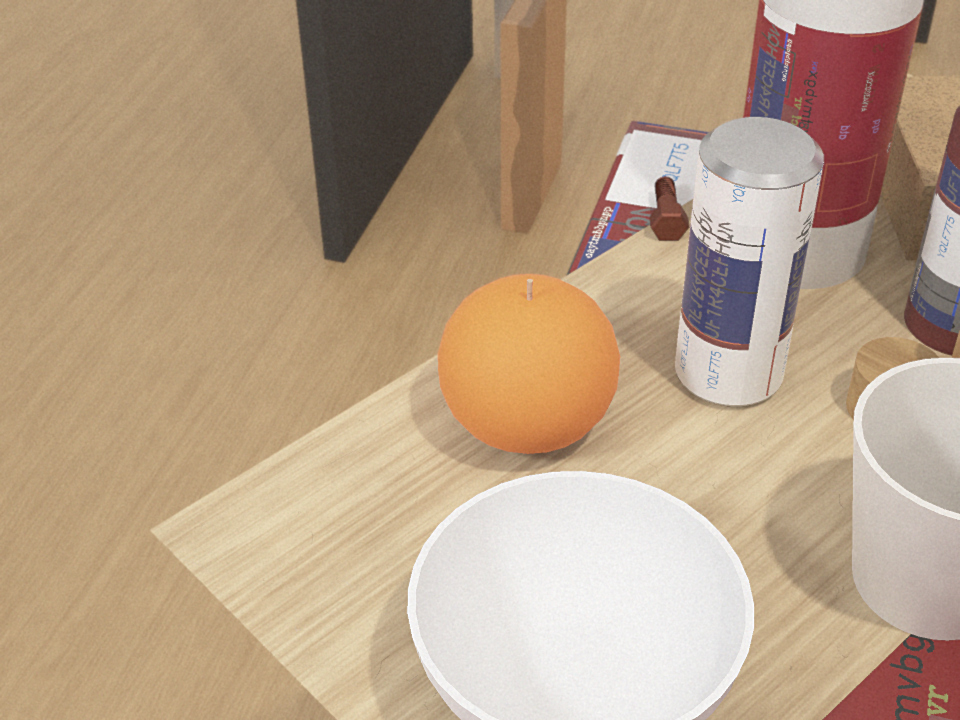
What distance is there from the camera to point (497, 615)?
55.7 centimetres

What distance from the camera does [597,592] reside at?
22.28 inches

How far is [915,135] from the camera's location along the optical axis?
744 mm

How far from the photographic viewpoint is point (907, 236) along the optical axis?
74.0 centimetres

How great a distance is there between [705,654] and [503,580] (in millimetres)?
87

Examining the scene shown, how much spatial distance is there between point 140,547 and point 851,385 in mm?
1277

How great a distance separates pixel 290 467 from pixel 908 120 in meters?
0.391

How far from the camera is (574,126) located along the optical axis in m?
2.475

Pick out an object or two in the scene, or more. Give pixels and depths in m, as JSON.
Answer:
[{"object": "bolt", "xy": [668, 212], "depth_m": 0.747}]

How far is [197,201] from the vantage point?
231.4cm

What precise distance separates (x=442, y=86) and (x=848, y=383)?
1.918 meters

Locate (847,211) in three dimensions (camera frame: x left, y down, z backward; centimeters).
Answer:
(-18.7, -7.5, -69.5)

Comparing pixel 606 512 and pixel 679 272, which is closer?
pixel 606 512

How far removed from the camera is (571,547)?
56.8 cm

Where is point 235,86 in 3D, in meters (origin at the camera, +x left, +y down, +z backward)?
(0.463, -0.518, -2.593)

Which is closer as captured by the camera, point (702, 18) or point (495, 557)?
point (495, 557)

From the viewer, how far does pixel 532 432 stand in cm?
59.8

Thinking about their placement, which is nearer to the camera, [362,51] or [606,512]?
[606,512]
